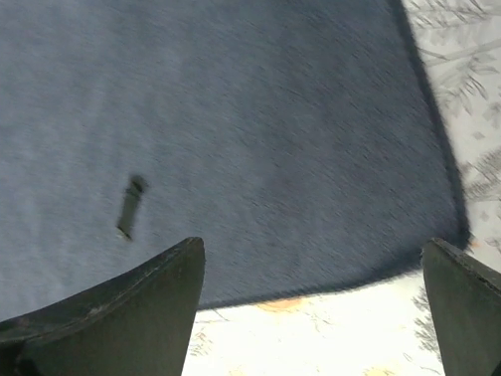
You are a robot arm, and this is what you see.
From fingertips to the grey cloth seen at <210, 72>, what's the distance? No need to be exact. The gap is 4 inches.
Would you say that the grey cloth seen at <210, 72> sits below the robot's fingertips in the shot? No.
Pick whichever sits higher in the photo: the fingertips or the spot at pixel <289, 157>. In the photo, the spot at pixel <289, 157> appears higher than the fingertips.
